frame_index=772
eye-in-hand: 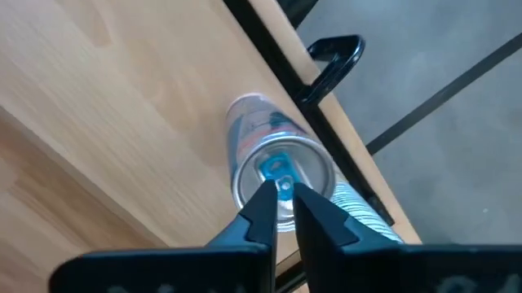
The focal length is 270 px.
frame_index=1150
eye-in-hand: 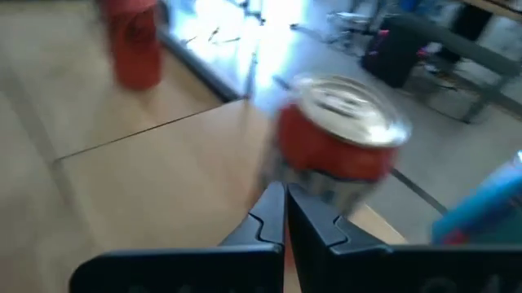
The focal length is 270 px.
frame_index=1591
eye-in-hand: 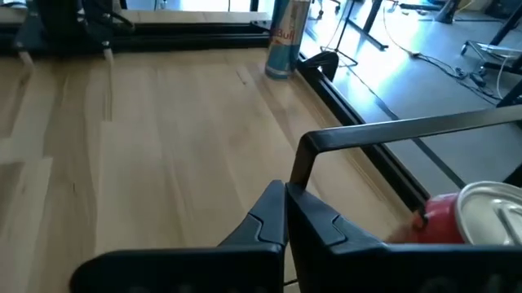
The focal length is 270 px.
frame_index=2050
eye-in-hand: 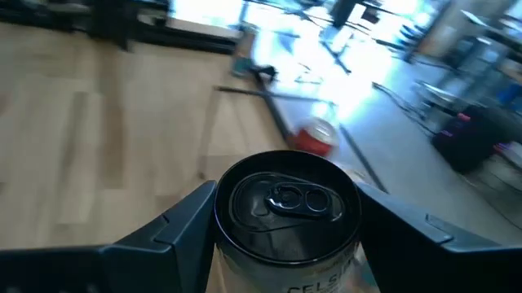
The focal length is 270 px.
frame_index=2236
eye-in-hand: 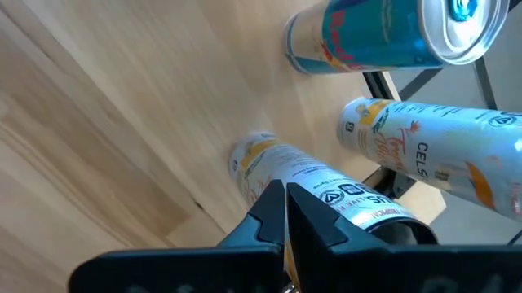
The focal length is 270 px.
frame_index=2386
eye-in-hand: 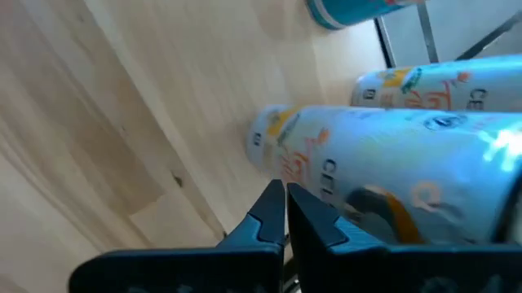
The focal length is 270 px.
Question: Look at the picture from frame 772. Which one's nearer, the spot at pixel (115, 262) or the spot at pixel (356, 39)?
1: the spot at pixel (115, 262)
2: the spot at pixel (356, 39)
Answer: 1: the spot at pixel (115, 262)

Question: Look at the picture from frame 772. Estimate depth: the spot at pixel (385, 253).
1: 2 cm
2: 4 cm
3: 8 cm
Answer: 2: 4 cm

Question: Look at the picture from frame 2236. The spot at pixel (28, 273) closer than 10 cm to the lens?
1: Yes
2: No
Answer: 2: No

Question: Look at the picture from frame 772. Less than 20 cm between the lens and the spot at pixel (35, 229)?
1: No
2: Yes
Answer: 1: No

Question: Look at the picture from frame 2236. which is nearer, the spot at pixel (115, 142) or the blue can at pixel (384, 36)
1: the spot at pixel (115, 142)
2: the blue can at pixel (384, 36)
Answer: 2: the blue can at pixel (384, 36)

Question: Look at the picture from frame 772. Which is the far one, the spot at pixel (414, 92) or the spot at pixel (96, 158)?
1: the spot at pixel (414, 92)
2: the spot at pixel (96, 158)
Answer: 1: the spot at pixel (414, 92)

